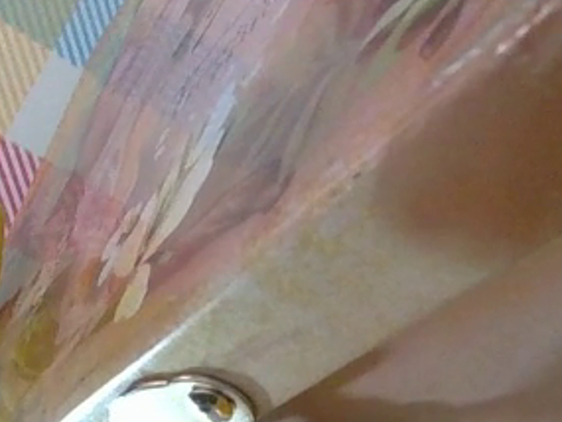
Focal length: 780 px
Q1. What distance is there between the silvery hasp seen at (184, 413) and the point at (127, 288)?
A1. About 0.017 meters.

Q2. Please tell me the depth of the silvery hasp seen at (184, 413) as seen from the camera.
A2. I'd say 0.074 meters.

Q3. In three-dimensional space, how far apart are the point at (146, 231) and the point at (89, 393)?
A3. ~0.019 meters

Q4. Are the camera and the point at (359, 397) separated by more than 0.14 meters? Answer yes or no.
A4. no

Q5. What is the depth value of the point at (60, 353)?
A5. Maybe 0.098 meters.

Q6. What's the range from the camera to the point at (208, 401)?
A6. Around 0.073 meters.

